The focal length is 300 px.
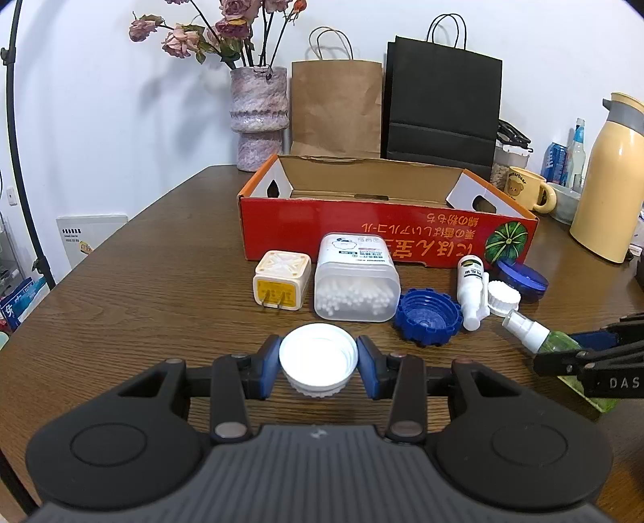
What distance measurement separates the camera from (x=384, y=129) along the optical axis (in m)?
0.62

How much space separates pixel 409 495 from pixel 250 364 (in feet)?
0.26

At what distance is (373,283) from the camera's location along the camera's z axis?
0.23m

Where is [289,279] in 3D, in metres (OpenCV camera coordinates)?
(-0.024, 0.009, 0.234)

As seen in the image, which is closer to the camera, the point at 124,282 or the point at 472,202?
the point at 124,282

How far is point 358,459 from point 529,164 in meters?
0.94

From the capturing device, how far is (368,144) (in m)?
0.63

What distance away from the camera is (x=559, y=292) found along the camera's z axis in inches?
11.07

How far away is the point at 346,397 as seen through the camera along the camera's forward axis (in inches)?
7.07

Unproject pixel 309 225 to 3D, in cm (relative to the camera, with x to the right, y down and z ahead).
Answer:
(-1.0, -4.2, 28.8)

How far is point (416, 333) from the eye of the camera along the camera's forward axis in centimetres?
21.2

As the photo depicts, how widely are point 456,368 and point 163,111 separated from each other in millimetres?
896

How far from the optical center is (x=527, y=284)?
25.0 centimetres

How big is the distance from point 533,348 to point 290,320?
19.9 centimetres

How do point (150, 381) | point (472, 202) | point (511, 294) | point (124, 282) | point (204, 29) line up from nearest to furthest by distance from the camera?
1. point (150, 381)
2. point (511, 294)
3. point (124, 282)
4. point (472, 202)
5. point (204, 29)

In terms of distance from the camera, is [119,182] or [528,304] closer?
[528,304]

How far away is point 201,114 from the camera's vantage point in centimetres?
68.4
